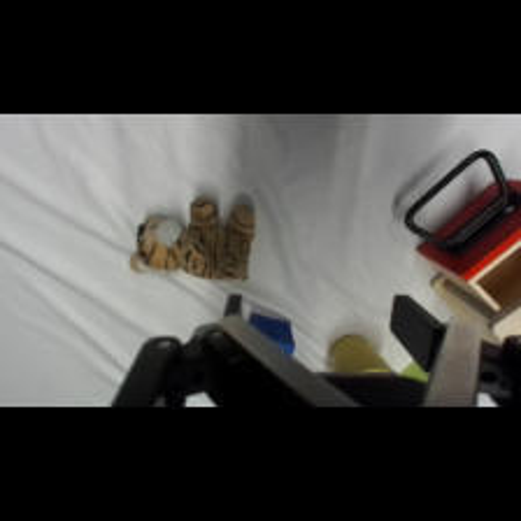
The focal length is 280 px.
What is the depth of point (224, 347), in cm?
10.1
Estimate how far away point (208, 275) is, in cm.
33.0
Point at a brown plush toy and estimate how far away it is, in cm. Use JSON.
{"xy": [208, 250], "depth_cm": 31.8}
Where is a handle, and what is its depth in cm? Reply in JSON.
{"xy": [505, 191], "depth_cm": 28.7}
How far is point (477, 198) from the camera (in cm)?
33.5
